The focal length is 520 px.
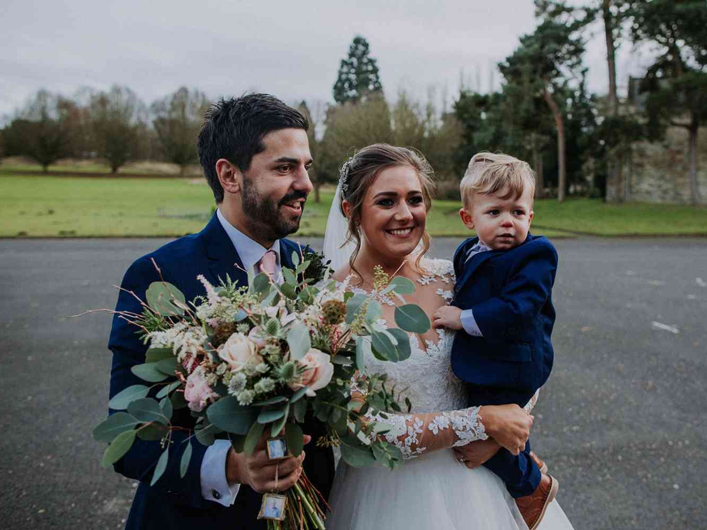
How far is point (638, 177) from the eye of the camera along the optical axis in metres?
33.4

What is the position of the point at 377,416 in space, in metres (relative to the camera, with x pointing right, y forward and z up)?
(0.10, 2.12, -0.61)

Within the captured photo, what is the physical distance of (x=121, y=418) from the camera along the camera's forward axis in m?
1.43

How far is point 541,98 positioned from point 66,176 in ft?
157

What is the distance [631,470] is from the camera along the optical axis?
3.94 meters

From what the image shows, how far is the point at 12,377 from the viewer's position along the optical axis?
581cm

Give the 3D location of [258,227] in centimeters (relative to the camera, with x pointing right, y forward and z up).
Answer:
(-41, 226, 16)

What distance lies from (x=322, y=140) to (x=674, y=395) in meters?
30.1

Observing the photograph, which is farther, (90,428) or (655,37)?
(655,37)

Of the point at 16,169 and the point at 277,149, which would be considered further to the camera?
the point at 16,169

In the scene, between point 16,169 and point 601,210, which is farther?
point 16,169

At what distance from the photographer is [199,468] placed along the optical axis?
1.70m

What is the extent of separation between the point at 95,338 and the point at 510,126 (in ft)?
90.3

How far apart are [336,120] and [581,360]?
89.6 feet

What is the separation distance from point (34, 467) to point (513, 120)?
99.7 ft

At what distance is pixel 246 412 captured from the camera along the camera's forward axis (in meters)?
1.40

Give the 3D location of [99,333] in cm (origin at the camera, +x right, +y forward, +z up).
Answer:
(-364, 756, -98)

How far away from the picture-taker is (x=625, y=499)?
360cm

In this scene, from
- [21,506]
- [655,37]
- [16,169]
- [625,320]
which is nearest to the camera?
[21,506]

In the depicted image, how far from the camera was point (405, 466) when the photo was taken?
2195mm

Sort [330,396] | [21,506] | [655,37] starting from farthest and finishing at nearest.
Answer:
[655,37]
[21,506]
[330,396]

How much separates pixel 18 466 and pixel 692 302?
1000 centimetres

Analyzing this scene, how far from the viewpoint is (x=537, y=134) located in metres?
32.9
